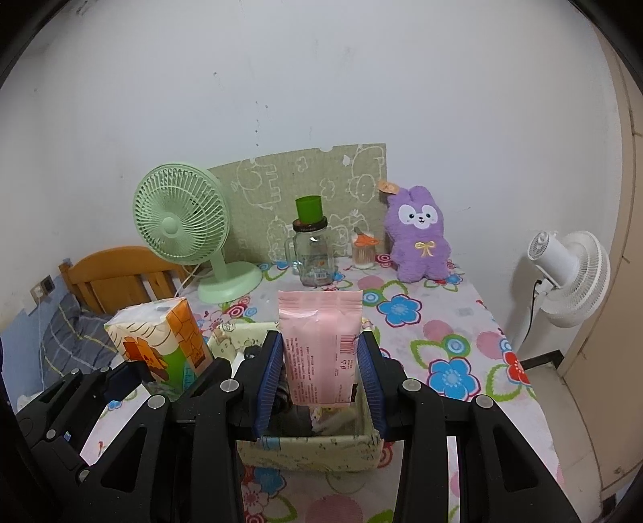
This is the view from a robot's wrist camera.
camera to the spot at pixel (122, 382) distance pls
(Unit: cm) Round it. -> 10
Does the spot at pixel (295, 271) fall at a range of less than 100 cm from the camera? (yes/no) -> yes
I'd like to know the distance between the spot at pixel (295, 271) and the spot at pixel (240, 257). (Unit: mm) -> 191
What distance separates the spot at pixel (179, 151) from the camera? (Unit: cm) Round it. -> 54
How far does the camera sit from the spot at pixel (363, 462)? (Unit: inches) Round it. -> 7
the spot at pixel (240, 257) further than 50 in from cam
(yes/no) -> no
